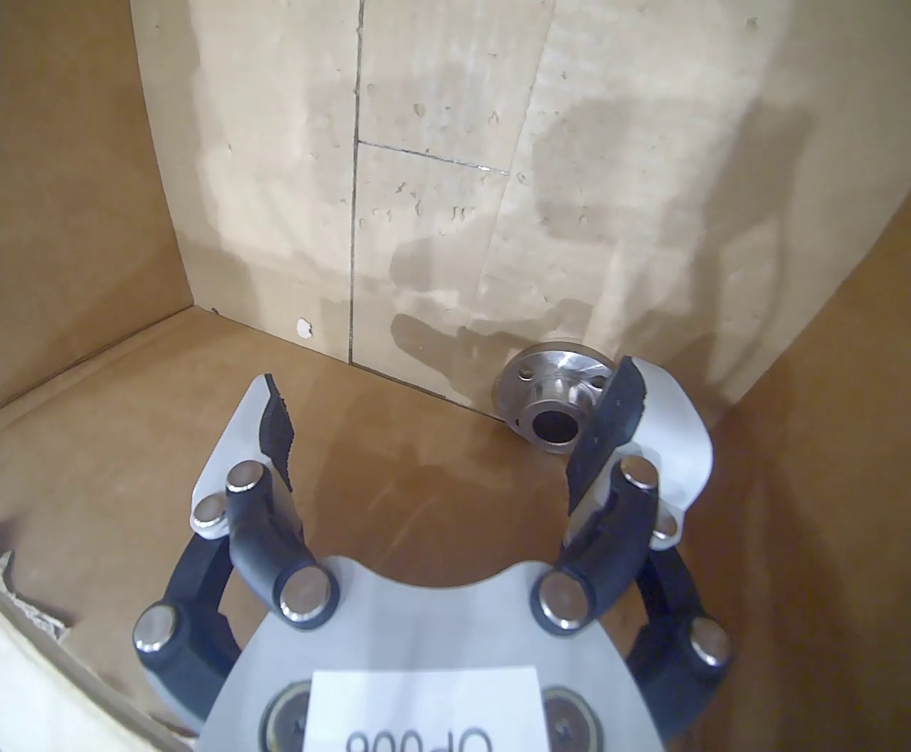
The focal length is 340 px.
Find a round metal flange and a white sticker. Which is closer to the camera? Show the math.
Round metal flange: pixel (551, 406), depth ≈ 15.4 cm
White sticker: pixel (427, 706), depth ≈ 4.7 cm
Depths: 4.7 < 15.4
Closer to the camera: white sticker
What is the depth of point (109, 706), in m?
0.08
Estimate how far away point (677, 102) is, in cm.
9.7
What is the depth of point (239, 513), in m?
0.07
